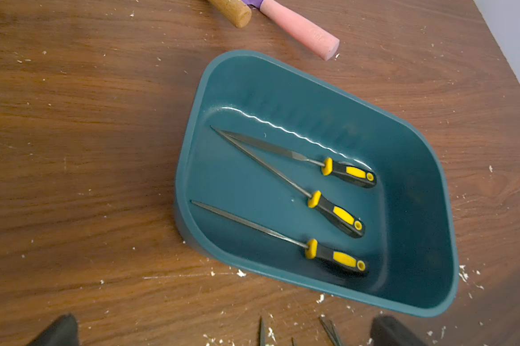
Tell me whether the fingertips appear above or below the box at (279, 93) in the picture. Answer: Below.
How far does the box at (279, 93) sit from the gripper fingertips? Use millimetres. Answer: ~231 millimetres.
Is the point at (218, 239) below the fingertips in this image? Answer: No.
